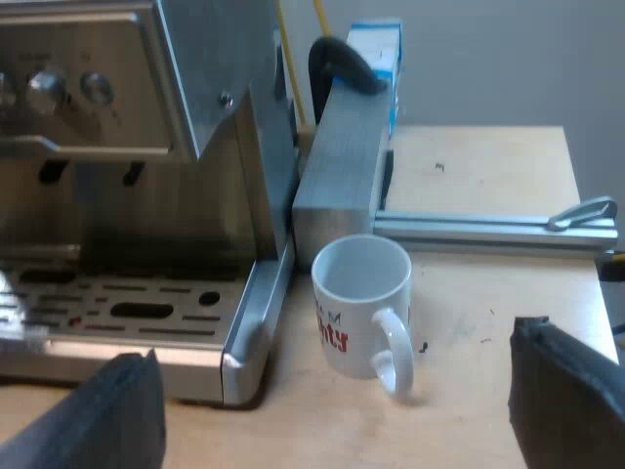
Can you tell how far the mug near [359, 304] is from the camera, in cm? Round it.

It's about 46 cm away.

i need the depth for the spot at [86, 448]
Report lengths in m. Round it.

I'd say 0.08 m.

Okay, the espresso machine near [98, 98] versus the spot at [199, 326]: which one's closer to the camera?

The espresso machine near [98, 98], I think.

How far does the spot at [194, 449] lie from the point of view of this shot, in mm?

I'd estimate 475 mm.

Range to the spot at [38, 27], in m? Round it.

The camera is 0.33 m from the spot at [38, 27].

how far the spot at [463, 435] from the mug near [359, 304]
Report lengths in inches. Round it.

About 5 in, straight-line.

